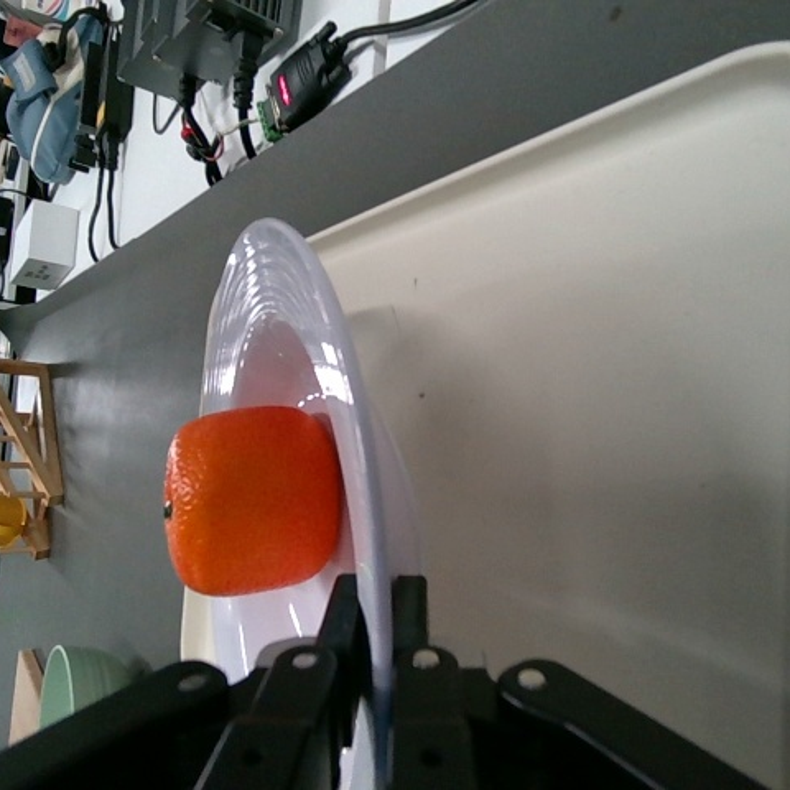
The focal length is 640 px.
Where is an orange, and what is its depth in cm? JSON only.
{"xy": [252, 484], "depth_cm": 20.1}
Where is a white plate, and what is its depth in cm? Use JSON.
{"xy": [622, 328], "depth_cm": 19.1}
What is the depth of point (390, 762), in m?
0.09
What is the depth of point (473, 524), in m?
0.23
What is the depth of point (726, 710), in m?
0.16
